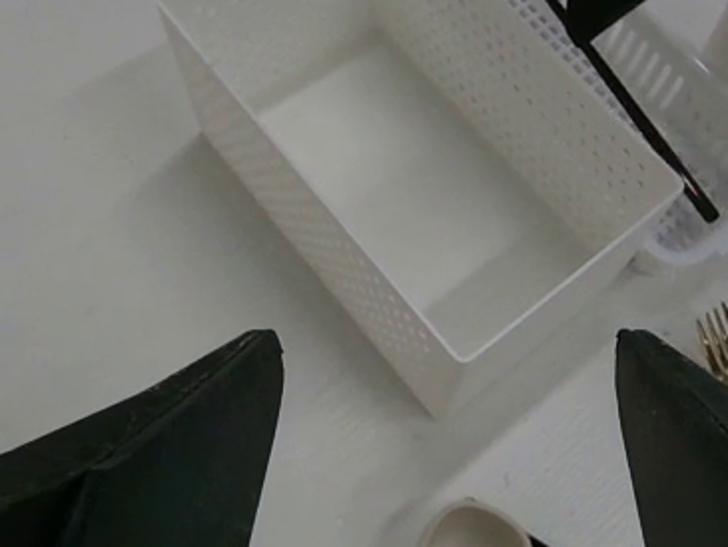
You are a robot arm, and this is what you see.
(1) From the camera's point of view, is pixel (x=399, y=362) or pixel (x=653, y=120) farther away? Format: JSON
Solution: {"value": "pixel (x=653, y=120)"}
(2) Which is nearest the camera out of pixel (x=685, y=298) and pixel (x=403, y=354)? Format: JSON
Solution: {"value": "pixel (x=403, y=354)"}
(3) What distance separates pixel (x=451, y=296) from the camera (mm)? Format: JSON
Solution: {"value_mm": 380}
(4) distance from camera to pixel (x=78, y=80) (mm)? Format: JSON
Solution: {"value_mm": 430}
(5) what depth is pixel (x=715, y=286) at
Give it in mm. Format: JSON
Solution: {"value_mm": 384}
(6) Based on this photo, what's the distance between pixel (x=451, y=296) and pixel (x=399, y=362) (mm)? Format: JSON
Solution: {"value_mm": 51}
